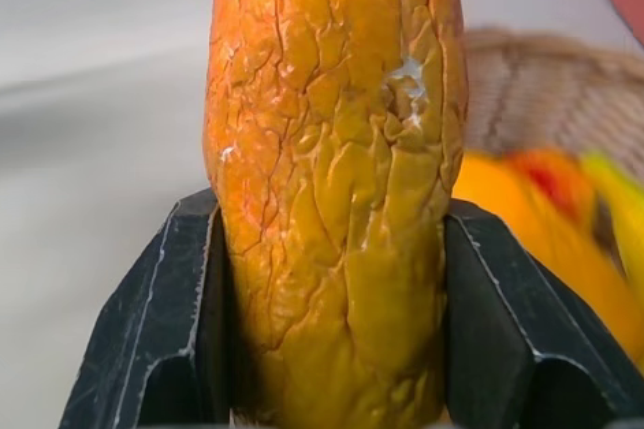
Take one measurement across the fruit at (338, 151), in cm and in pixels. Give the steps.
Physical size ≈ 3.7 cm
Endpoints: (204, 143), (460, 160)
Size in pixels = √((460 − 204)² + (160 − 143)²) = 257 px
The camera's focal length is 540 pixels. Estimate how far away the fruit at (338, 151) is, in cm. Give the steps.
Depth = focal length × physical size ÷ size in pixels = 540 × 3.7 ÷ 257 = 7.8 cm
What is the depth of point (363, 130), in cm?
7.1
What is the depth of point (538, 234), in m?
0.210
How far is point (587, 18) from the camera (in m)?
0.459
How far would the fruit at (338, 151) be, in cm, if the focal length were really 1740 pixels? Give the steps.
Depth = focal length × physical size ÷ size in pixels = 1740 × 3.7 ÷ 257 = 25.1 cm
